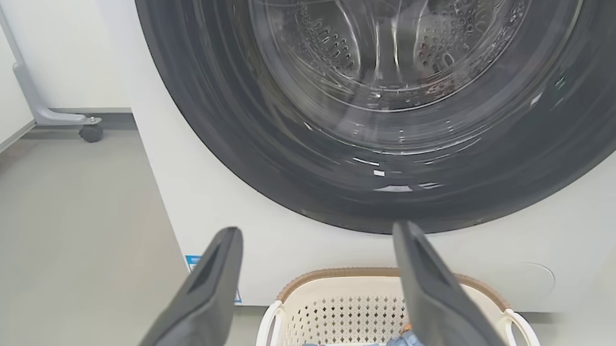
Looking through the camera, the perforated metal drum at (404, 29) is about four hundred twenty-one millimetres away.
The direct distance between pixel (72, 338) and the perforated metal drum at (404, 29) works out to six hundred fifty-six millimetres.
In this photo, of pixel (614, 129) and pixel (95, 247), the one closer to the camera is pixel (614, 129).
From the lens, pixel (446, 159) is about four hundred eighteen millimetres away.
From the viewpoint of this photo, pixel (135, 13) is three hundred sixty-five millimetres away.
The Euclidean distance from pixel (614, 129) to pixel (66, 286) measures eight hundred twenty-eight millimetres.
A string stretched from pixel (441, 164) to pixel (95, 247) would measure six hundred eighty-two millimetres.
